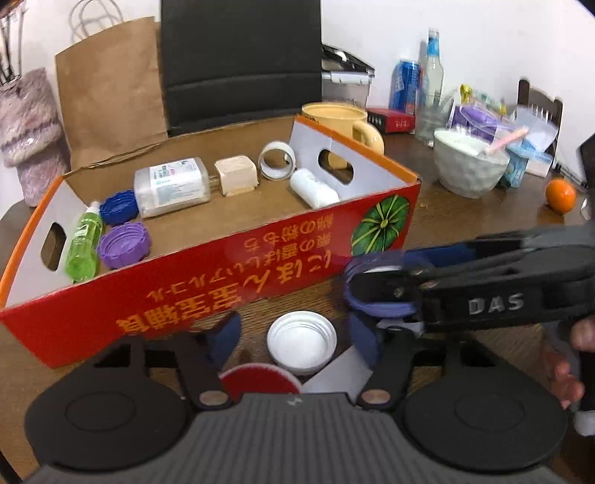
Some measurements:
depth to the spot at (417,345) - 8.6 cm
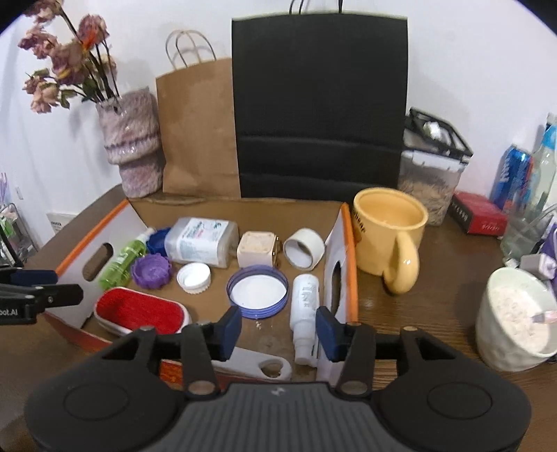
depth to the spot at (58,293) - 14.8 cm
